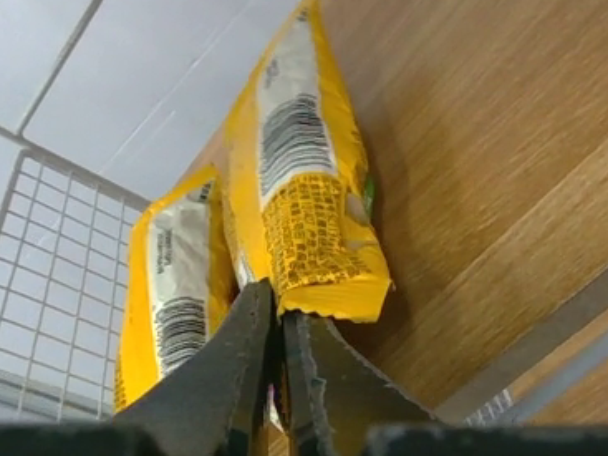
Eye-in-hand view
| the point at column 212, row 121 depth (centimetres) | 47.0 |
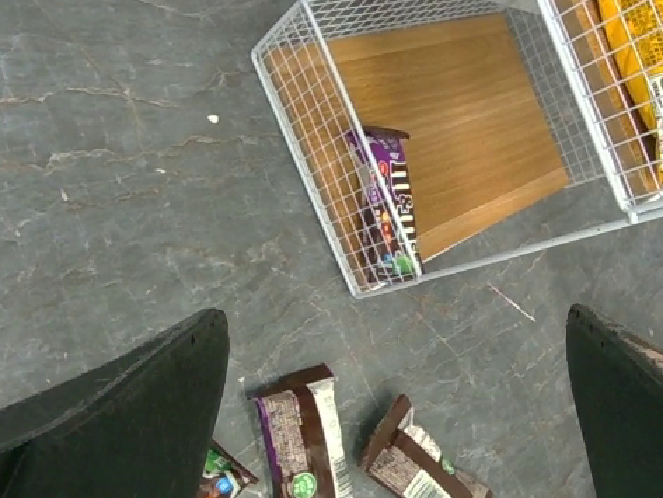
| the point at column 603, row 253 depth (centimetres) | 63.9 |
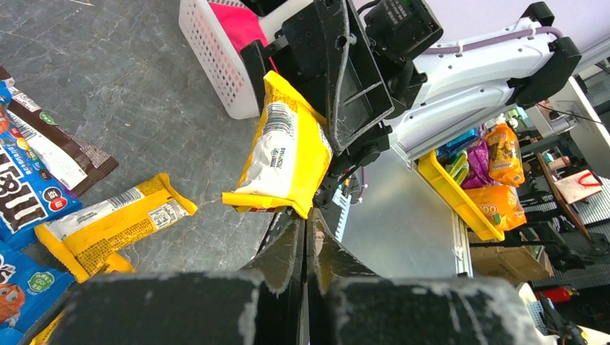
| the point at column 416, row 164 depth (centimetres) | 89.3 |
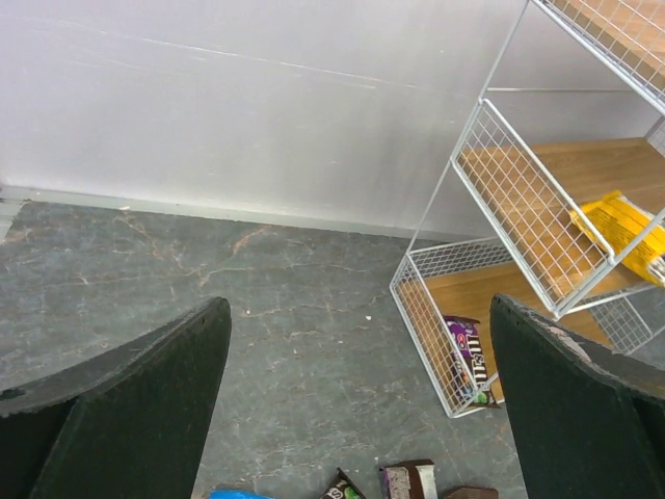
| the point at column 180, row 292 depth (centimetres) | 58.2 |
